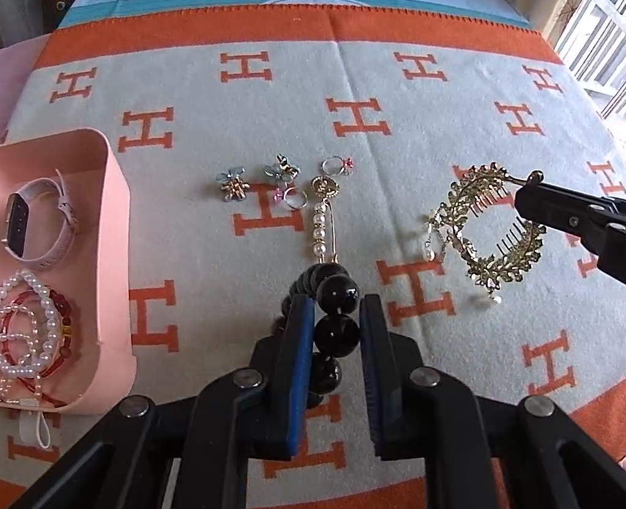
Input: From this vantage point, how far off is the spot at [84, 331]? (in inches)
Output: Approximately 7.9 inches.
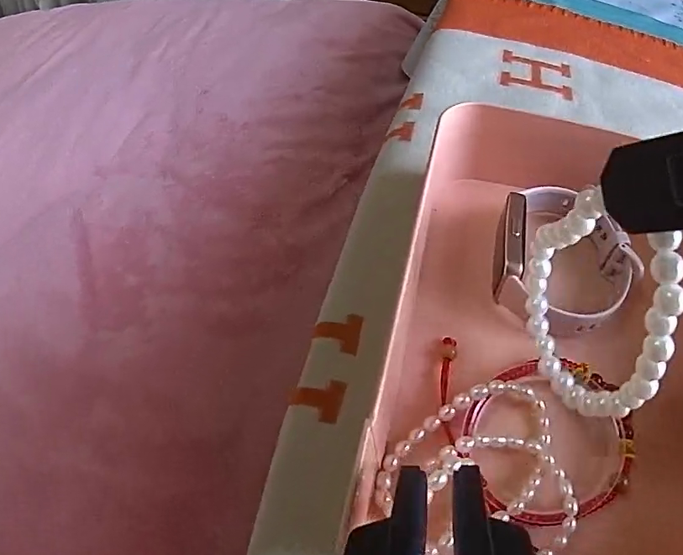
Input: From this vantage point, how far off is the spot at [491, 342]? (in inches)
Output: Approximately 7.4 inches.
